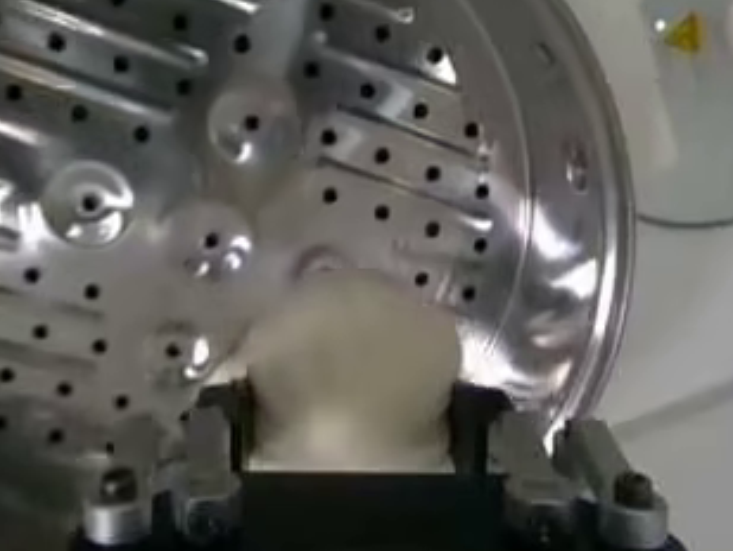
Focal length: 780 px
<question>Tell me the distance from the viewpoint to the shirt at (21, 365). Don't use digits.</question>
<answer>no shirt in view</answer>
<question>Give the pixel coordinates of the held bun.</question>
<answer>(349, 376)</answer>
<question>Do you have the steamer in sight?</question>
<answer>yes</answer>
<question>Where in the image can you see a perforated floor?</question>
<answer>(93, 203)</answer>
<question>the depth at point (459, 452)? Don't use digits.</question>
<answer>nine inches</answer>
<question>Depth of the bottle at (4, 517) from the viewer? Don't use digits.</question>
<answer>not in the image</answer>
